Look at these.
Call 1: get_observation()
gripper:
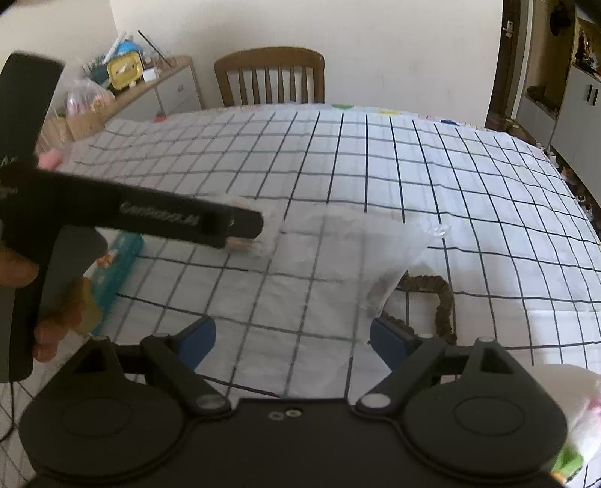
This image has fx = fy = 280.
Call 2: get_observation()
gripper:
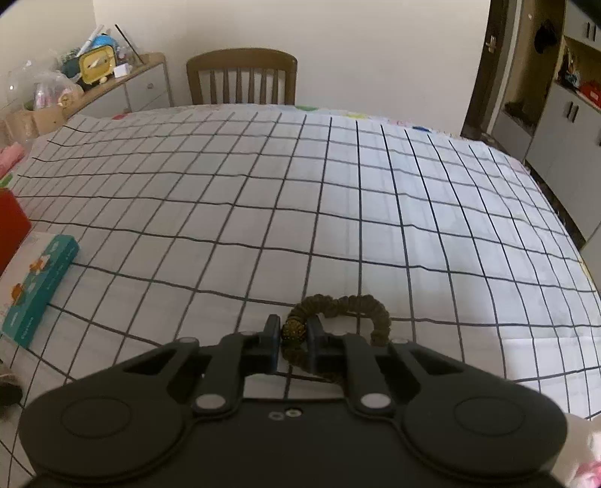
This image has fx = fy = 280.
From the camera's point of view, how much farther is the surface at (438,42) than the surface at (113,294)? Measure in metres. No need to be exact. It's 0.53 m farther away.
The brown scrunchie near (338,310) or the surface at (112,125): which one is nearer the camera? The brown scrunchie near (338,310), it seems.
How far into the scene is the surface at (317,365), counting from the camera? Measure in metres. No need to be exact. It's 0.09 m away.
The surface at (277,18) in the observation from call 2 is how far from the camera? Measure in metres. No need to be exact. Maybe 0.74 m.
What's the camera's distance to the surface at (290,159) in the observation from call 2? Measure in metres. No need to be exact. Approximately 0.30 m.
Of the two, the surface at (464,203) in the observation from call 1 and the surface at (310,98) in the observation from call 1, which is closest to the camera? Going with the surface at (464,203) in the observation from call 1.
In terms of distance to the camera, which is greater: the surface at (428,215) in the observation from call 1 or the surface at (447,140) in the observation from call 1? That would be the surface at (447,140) in the observation from call 1.
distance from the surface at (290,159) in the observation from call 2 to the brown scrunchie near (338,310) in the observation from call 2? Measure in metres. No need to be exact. They're about 0.20 m apart.
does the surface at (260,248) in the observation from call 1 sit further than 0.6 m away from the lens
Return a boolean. false
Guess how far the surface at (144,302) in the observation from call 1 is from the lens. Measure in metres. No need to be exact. 0.22 m from the camera.
